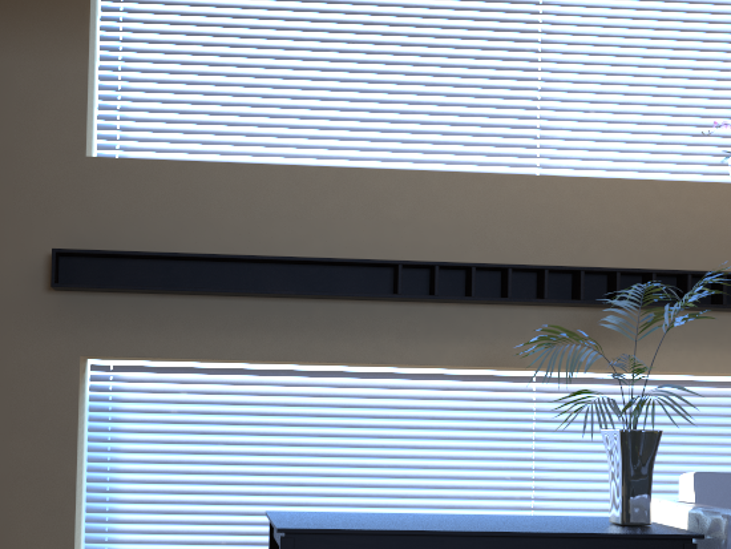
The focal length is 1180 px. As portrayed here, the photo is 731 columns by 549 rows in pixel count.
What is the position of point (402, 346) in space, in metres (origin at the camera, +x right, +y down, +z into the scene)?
(0.21, 0.42, 6.85)

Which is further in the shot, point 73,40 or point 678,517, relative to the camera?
point 73,40

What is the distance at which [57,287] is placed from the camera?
6451 millimetres

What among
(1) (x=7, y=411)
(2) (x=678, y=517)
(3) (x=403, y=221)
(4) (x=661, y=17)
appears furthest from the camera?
(4) (x=661, y=17)

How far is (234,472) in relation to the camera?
6973 millimetres

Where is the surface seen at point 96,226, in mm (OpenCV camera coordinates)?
(-1534, -273, 6688)

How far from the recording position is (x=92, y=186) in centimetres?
671

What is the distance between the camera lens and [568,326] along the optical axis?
7.00 meters

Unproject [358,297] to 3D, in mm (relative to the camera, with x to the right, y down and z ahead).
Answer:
(-43, 130, 6663)

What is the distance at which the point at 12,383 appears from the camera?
21.4 feet

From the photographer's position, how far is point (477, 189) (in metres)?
7.02

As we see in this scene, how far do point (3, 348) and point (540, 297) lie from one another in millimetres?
3079

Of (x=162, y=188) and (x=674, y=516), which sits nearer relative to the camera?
(x=674, y=516)

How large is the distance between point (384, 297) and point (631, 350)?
154cm

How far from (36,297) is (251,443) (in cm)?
153

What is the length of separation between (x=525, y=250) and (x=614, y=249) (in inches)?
21.1

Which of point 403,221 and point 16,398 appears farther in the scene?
point 403,221

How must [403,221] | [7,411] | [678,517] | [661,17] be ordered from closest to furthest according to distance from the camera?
[678,517] → [7,411] → [403,221] → [661,17]

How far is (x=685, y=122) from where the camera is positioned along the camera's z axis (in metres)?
7.63

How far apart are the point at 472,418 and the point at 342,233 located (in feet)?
4.62

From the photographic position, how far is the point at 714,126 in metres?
7.43

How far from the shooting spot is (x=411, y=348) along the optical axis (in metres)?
6.86

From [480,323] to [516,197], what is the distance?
78 centimetres
